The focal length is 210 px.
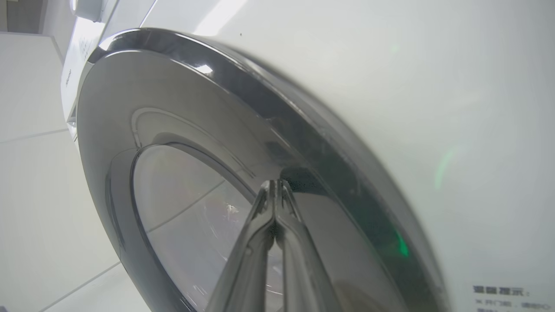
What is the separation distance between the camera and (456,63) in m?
0.086

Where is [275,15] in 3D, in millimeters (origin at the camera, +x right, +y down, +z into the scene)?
(1, -79, 120)

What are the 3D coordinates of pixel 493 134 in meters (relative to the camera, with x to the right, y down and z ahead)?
(0.092, -0.009, 0.086)

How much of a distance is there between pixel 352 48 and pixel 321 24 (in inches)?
0.84

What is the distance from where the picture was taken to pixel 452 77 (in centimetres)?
8.8

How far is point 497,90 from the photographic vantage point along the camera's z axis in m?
0.082

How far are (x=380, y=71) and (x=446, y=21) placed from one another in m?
0.030

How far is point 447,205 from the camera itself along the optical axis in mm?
103

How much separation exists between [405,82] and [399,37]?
0.020 m

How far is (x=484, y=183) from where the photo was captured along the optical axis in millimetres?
93

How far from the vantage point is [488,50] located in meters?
0.080

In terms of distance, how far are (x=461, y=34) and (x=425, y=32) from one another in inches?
0.53

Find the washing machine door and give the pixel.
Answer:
[173, 108]

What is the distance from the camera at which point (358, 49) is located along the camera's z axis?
0.340ft

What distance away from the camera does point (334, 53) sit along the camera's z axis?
4.33 inches

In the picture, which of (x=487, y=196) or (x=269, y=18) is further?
(x=269, y=18)

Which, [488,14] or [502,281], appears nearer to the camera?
[488,14]
